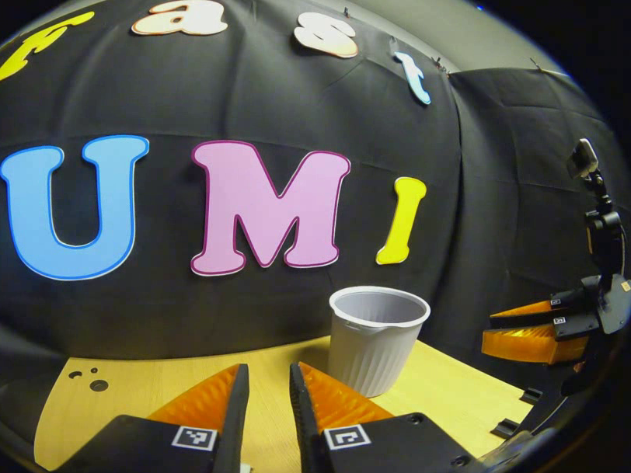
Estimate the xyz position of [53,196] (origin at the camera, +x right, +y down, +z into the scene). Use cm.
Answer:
(-42.9, -9.4, 23.6)

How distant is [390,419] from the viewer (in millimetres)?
69

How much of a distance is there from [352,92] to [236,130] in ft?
0.938

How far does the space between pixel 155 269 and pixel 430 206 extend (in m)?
0.703

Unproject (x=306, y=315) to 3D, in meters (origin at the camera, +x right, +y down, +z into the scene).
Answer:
(-0.016, 0.208, 0.551)

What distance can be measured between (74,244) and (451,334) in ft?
3.135

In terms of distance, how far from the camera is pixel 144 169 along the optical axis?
322 mm

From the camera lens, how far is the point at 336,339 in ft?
1.438

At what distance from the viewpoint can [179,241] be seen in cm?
37.5

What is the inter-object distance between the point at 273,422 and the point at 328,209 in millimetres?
496

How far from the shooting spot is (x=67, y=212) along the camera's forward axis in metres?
0.256

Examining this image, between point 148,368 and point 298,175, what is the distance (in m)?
0.600

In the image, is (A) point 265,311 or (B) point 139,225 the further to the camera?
(A) point 265,311

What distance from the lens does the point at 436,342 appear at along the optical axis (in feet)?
2.191

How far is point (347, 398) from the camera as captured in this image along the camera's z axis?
0.313ft

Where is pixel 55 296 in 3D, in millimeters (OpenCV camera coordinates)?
(-480, 121, 259)

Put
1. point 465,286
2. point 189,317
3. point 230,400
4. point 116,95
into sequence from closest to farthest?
point 230,400
point 116,95
point 189,317
point 465,286

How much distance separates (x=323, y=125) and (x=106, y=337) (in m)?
0.660

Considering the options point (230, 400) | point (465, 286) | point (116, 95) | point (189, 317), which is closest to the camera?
point (230, 400)

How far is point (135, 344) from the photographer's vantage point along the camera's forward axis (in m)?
0.362

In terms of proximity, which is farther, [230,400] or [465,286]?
[465,286]

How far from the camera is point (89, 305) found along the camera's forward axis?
0.991 ft
